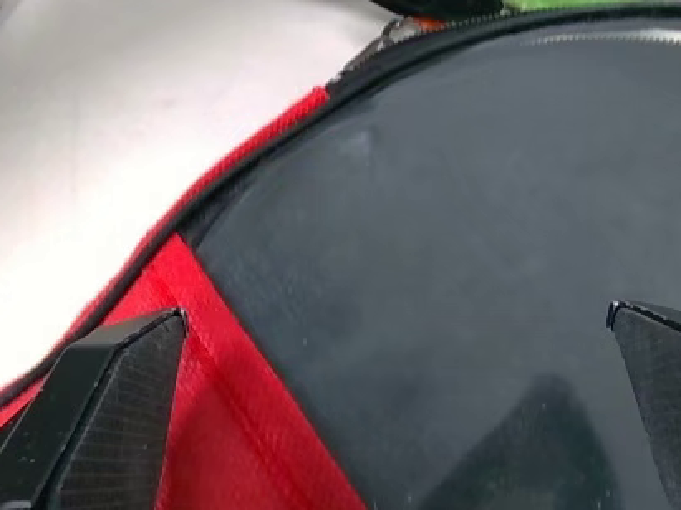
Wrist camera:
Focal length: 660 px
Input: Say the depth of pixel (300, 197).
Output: Approximately 14.7 centimeters.
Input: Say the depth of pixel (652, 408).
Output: Approximately 9.6 centimeters.
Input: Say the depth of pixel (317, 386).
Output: Approximately 12.3 centimeters.
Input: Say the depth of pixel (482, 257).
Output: Approximately 14.2 centimeters.
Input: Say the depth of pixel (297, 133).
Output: Approximately 15.4 centimeters.
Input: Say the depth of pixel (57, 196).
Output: Approximately 16.1 centimeters.
